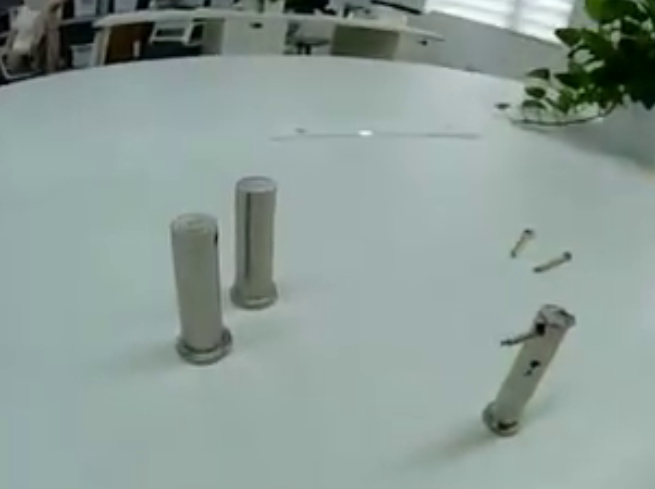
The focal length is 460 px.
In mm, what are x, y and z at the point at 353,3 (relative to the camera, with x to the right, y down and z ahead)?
(160, -2707, 4649)

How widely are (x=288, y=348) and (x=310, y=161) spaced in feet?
0.794

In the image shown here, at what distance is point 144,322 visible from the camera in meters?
0.219

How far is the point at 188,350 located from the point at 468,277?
17.7 centimetres

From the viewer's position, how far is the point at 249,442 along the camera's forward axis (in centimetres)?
16.7

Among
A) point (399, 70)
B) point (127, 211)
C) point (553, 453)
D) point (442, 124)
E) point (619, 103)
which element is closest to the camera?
point (553, 453)

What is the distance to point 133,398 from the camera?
0.178 m

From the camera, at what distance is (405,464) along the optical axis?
16.2cm

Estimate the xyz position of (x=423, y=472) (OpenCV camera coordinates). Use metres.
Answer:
(0.035, 0.088, 0.159)

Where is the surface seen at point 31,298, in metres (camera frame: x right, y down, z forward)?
(-0.173, 0.022, 0.225)

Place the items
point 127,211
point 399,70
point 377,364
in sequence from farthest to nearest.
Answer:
point 399,70
point 127,211
point 377,364

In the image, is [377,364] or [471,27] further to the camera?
[471,27]

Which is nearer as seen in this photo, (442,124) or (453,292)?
(453,292)

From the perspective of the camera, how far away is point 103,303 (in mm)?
228

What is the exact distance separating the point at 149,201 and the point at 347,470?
0.253 metres

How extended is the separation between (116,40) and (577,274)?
4.701 metres

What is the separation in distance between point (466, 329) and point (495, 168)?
298 millimetres

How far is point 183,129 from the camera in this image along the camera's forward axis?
1.574ft

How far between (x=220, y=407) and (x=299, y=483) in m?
0.048

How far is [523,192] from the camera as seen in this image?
433 millimetres

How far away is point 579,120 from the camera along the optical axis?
0.738m

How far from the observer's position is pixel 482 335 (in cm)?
23.4

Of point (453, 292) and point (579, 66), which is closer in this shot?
point (453, 292)
